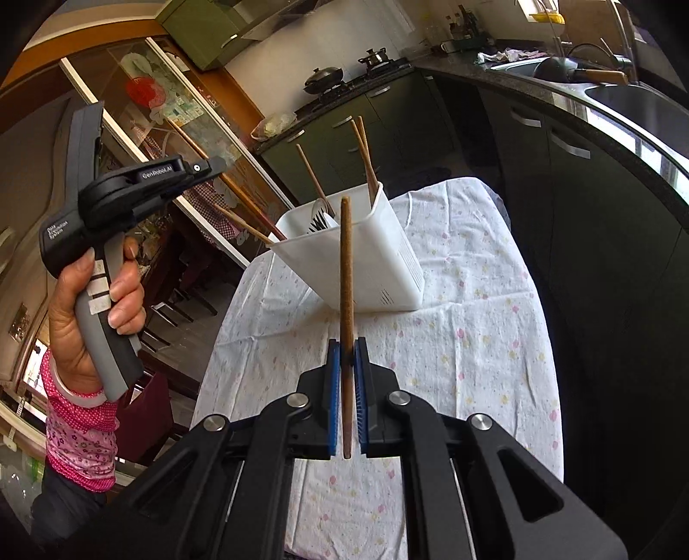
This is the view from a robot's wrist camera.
<question>Depth of the cloth-covered tabletop at 474,323 from the viewer (centimeters)? No need to be exact. Number only.</question>
<answer>27</answer>
<question>Which one's nearer, the white utensil holder at 366,259 or the spot at pixel 381,59?</question>
<answer>white utensil holder at 366,259</answer>
<question>What's the distance from my viewpoint to the brown chopstick at 347,267 (centimeters)? No need to be exact. Number only.</question>
<answer>13</answer>
<question>Camera-to-spot at pixel 528,282 range (centimeters)? No need to be exact. Number only.</question>
<answer>26</answer>
